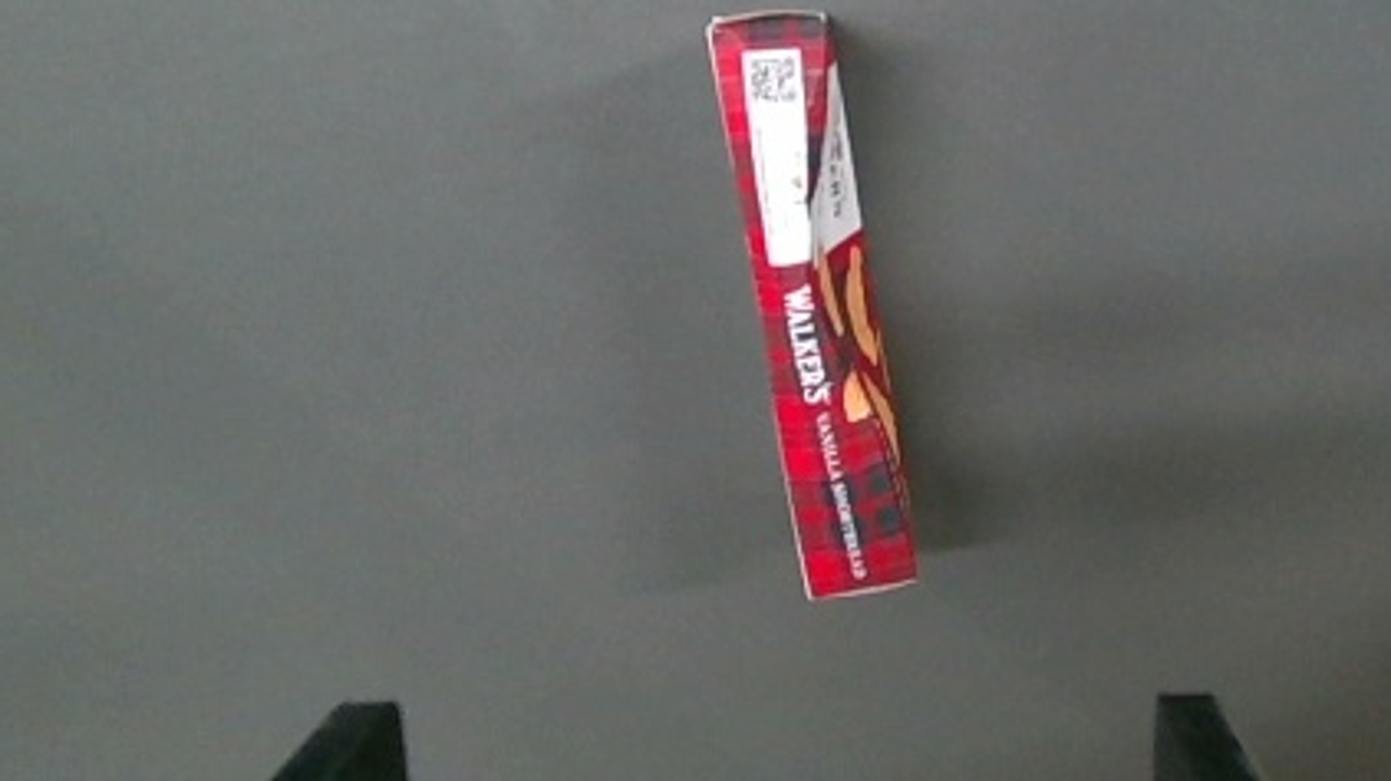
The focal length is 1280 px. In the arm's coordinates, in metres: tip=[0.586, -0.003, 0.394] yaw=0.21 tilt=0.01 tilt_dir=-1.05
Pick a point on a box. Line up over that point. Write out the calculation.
Box: pixel (812, 301)
Where the gripper would land: (823, 305)
Error right in the image ≈ -0.003 m
Error up in the image ≈ 0.003 m
Image right, in the arm's axes = (cos(yaw), sin(yaw)) = (cos(0.21), sin(0.21)) = (0.978, 0.208)
Image up, in the arm's axes = (-sin(yaw), cos(yaw)) = (-0.208, 0.978)
Move = error right × image right + error up × image up = -0.003 × (0.978, 0.208) + 0.003 × (-0.208, 0.978) = (-0.004, 0.002) m
Target = tip + move = (0.586, -0.003) + (-0.004, 0.002) = (0.582, -0.001) m
Length of the move = √((-0.004)² + 0.002²) = 0.004 m
Lined up before the move (within 0.02 m)? 0.004 < 0.02, so yes
